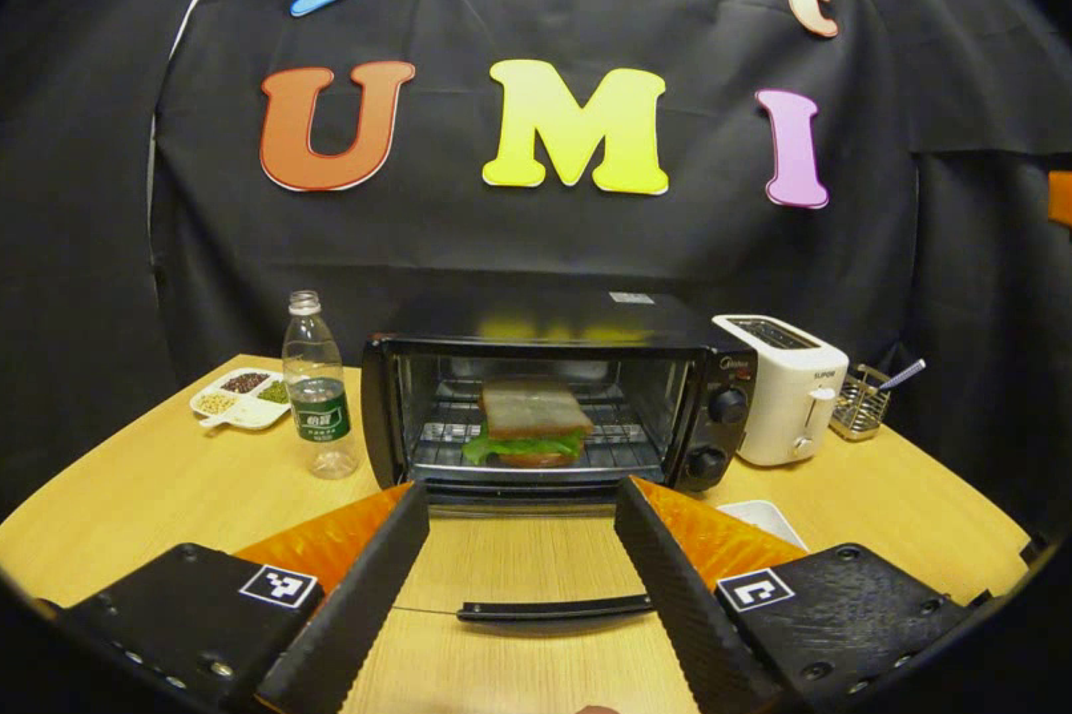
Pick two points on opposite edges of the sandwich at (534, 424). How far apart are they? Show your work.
Actual size: about 9.8 cm
Endpoints: (483, 424), (591, 424)
Size in the image = 591 - 483 = 108 px
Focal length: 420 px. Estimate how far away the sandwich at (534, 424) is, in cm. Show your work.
Distance from the camera = focal length * actual size / size in the image = 420 * 9.8 / 108 = 38.1 cm
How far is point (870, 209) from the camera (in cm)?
71.2
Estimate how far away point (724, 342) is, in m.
0.338
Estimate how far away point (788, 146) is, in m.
0.678
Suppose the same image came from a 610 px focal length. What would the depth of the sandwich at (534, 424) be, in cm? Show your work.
Distance from the camera = focal length * actual size / size in the image = 610 * 9.8 / 108 = 55.4 cm
